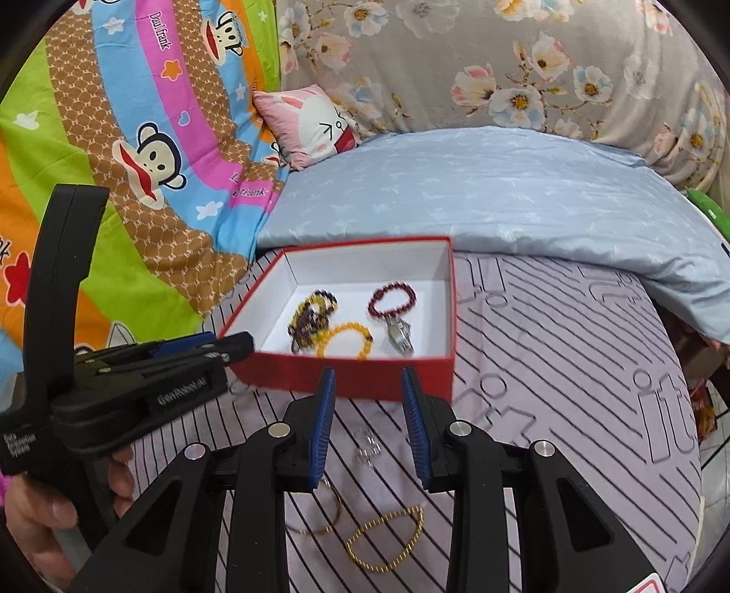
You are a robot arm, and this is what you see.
Input: Not the pixel distance, the real one: how far is the spot at pixel (243,270) from the spot at pixel (450,231)? Roughly is fine. Say it as you would aloud.
Output: Thirty-seven centimetres
Input: Where along the depth axis is the spot at pixel (248,297), counting from the camera? Roughly is fine. Say it as you would aloud.
Output: Thirty-one centimetres
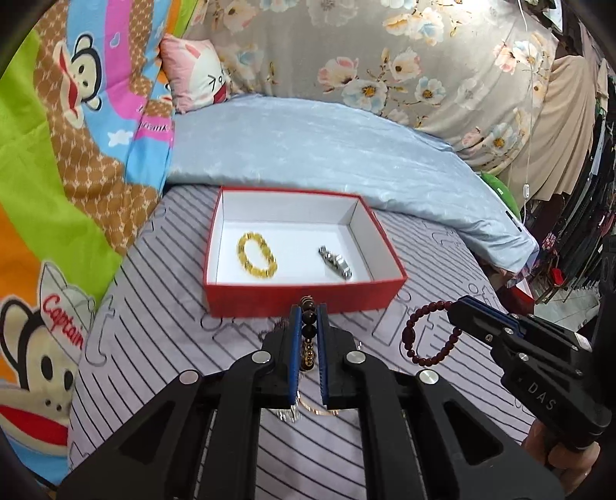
Input: Not the pixel distance, the real one: how far is the spot at pixel (274,112) from the spot at pixel (258,90)? Roughly is fine. Say it as you would aloud.
Output: Twenty-nine centimetres
Input: Where along the depth axis is the spot at pixel (258,90), counting from the camera? Roughly is fine. Say it as you would aloud.
Output: Ninety-four centimetres
